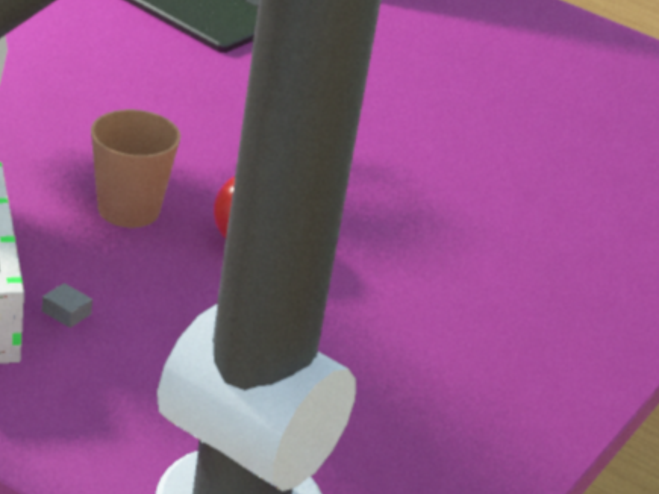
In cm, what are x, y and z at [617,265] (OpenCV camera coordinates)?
(27.2, 1.8, 165.5)

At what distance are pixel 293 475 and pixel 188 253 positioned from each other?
41.4cm

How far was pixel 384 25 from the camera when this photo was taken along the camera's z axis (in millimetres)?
1990

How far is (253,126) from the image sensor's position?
3.533ft

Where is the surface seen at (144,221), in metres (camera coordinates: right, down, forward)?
(-0.168, -0.023, 1.597)

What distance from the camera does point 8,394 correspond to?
1388 millimetres

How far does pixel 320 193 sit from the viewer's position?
109.1 centimetres

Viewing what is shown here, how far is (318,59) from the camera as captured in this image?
40.65 inches

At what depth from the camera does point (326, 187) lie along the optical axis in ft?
3.57

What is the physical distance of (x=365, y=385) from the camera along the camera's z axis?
145.8 cm

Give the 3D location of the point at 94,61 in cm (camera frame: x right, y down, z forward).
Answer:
(-24.6, -19.4, 183.2)

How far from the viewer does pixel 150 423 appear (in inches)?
54.46

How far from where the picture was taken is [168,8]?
1.93m
